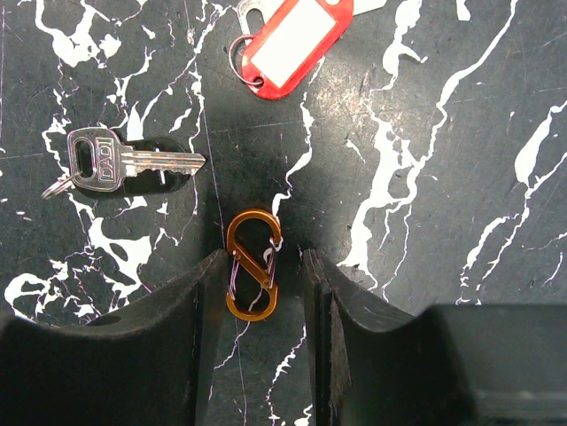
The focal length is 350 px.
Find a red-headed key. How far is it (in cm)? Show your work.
Pixel: (304, 28)
Opposite edges: (271, 18), (318, 59)
Apparent size = √((318 − 271)² + (59 − 18)²) = 62 px
Real size ≈ 2.2 cm
Depth = focal length × real size ÷ apparent size = 350 × 2.2 ÷ 62 = 12.4 cm
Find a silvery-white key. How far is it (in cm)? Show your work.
Pixel: (101, 161)
Opposite edges: (70, 160), (205, 160)
Apparent size = 205 − 70 = 135 px
Real size ≈ 5.2 cm
Depth = focal length × real size ÷ apparent size = 350 × 5.2 ÷ 135 = 13.5 cm
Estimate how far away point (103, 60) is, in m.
0.128
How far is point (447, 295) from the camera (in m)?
0.159
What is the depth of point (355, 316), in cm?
7.6
